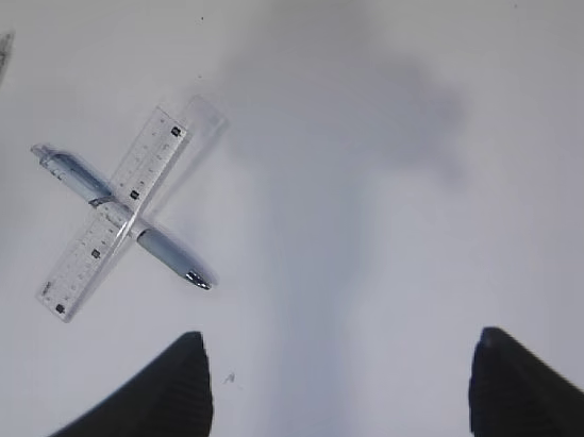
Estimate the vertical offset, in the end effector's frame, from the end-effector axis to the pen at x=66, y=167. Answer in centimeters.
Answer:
2.8 centimeters down
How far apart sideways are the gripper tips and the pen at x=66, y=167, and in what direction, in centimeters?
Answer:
17.1 centimeters left
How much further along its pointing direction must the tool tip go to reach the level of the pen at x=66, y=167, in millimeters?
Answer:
235 millimeters
